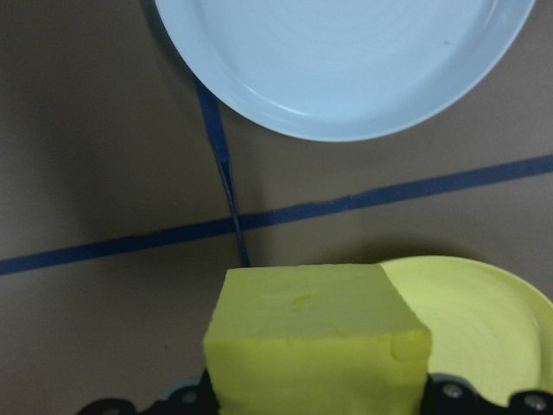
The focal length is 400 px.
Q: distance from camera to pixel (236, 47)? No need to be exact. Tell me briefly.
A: 0.22 metres.
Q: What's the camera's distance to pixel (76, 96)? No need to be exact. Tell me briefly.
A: It's 0.23 metres away.
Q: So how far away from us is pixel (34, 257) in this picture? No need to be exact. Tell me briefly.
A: Somewhere near 0.26 metres.
